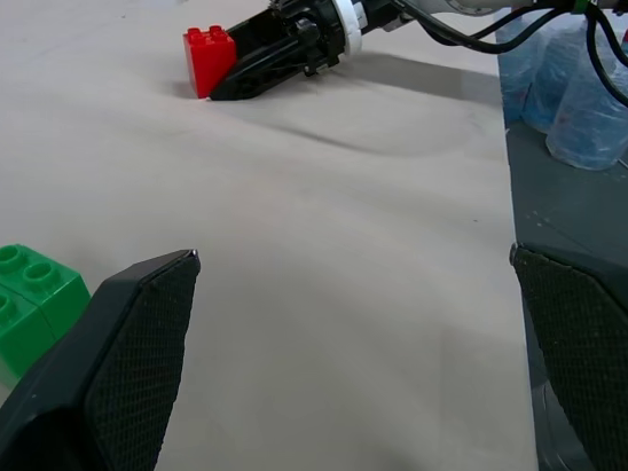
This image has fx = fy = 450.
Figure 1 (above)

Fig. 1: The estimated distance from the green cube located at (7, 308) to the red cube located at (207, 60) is 0.217 meters.
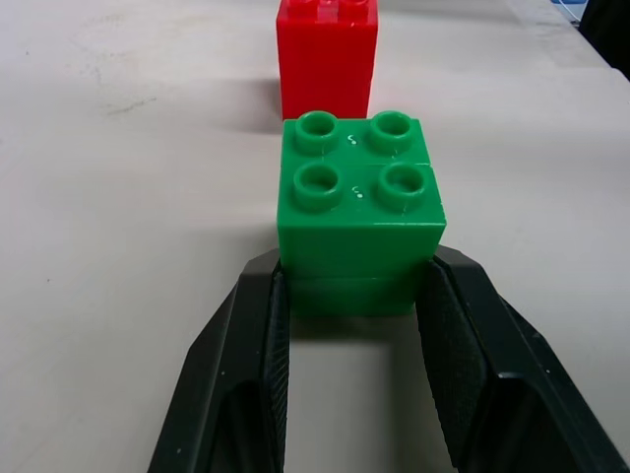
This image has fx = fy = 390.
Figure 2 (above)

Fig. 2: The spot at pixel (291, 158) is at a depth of 0.089 meters.
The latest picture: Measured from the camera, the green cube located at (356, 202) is 0.080 meters away.
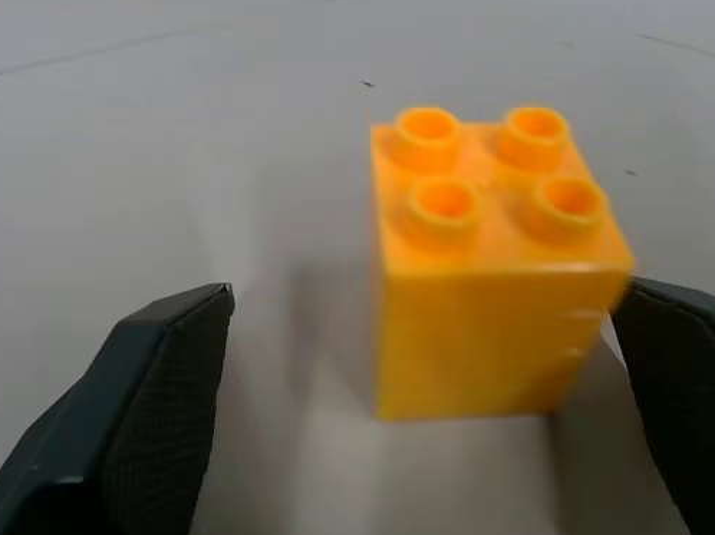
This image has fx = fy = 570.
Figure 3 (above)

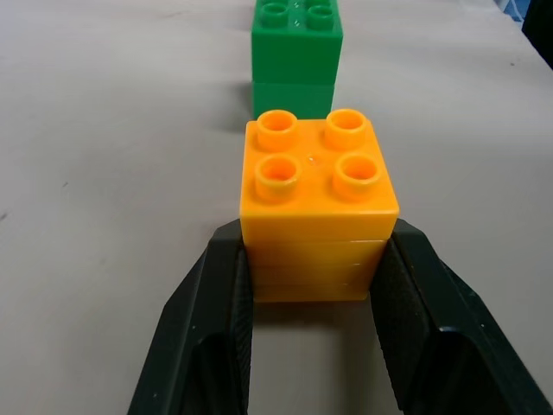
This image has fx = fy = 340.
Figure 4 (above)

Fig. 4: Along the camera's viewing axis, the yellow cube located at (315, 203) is 0.072 meters out.
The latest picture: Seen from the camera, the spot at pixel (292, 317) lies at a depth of 0.084 meters.
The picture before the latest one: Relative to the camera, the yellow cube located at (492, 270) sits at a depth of 0.069 meters.
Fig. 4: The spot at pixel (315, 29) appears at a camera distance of 0.113 meters.
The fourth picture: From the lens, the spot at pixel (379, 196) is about 0.073 meters away.
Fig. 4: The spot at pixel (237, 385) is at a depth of 0.066 meters.
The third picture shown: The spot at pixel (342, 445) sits 0.090 meters from the camera.
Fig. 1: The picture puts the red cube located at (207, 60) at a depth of 0.299 meters.
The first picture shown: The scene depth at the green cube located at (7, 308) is 0.132 meters.
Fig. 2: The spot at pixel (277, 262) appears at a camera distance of 0.088 meters.
